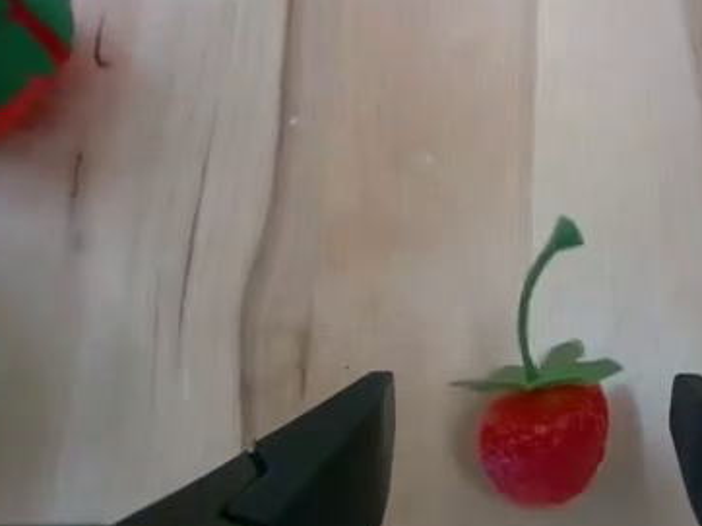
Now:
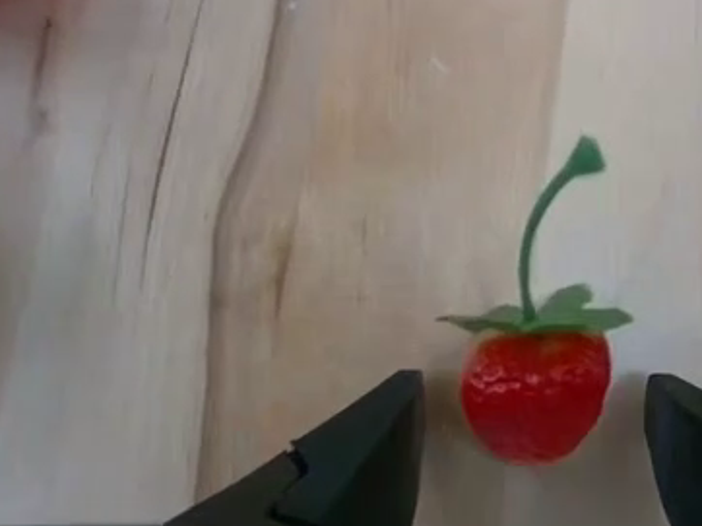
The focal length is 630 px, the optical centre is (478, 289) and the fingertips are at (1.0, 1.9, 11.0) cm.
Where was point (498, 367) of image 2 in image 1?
[509, 422]
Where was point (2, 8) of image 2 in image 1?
[39, 145]
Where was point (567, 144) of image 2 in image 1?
[547, 221]
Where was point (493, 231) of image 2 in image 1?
[490, 304]
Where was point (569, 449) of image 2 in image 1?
[578, 491]
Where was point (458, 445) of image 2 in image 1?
[478, 496]
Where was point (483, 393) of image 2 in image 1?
[497, 446]
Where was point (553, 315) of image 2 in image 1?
[552, 371]
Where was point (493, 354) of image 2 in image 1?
[503, 411]
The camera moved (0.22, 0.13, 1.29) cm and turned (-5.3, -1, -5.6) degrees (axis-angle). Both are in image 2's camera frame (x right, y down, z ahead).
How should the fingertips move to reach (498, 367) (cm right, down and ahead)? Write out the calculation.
In image 1: (509, 422)
Lens distortion: small
Without the rotation = (509, 422) rotated by (5.3, 1, 5.6) degrees = (509, 365)
Parallax in x = 509 - 498 = 11 px
Pixels from centre = 509 - 478 = 31 px
Depth = (focal length × move right - pixels from centre × move ahead) / parallax = (630 × 0.22 - 31 × 1.29) / 11 = (138.6 - 39.99) / 11 = 98.61 / 11 = 9.0 cm
Right of the camera = (x - centre x) × depth / focal length = (498 - 478) × 9.0 / 630 = 0.3 cm
Down from the camera = (y - centre y) × depth / focal length = (367 - 289) × 9.0 / 630 = 1.1 cm
From the fingertips = (right, down, depth) - fingertips = (0.3, 1.1, 9.0) - (1.0, 1.9, 11.0) = (-0.7, -0.8, -2.0) cm
Between the fingers? maybe
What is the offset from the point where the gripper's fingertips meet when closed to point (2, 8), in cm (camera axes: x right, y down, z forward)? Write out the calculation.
In image 1: (39, 145)
Lens distortion: small
Without the rotation = (39, 145) rotated by (5.3, 1, 5.6) degrees = (62, 41)
Parallax in x = 62 - 2 = 60 px
Pixels from centre = 62 - 478 = -416 px
Depth = (focal length × move right - pixels from centre × move ahead) / parallax = (630 × 0.22 - (-416) × 1.29) / 60 = (138.6 - (-536.64)) / 60 = 675.24 / 60 = 11.3 cm
Right of the camera ≈ -8.7 cm
Down from the camera ≈ -5.1 cm
From the fingertips = (right, down, depth) - fingertips = (-8.7, -5.1, 11.3) - (1.0, 1.9, 11.0) = (-9.7, -7.0, 0.3) cm
Between the fingers? no
